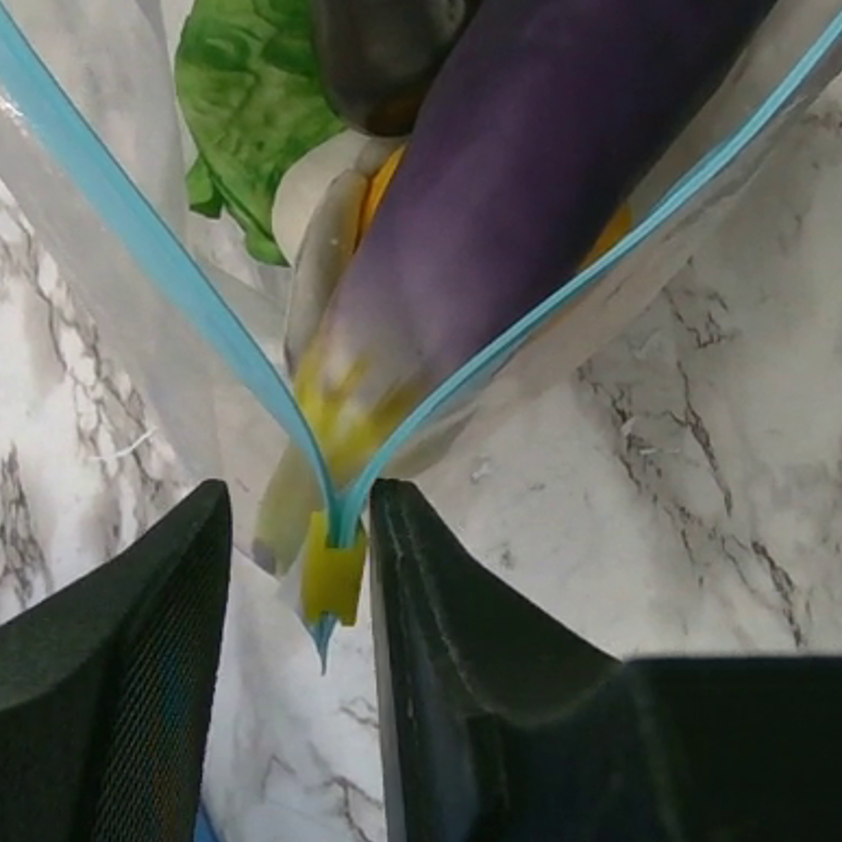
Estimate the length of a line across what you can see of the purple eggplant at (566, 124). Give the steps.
True size ≈ 4.0 cm
Opposite edges: (455, 48), (640, 175)
Apparent size = √((640 - 455)² + (175 - 48)²) = 224 px
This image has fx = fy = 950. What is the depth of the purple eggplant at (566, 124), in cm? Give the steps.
Depth = focal length × true size / apparent size = 950 × 4.0 / 224 = 17.0 cm
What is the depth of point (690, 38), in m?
0.163
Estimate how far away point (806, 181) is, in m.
0.279
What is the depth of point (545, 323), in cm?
15.5
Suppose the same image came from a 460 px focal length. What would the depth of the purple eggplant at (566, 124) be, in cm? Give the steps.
Depth = focal length × true size / apparent size = 460 × 4.0 / 224 = 8.2 cm
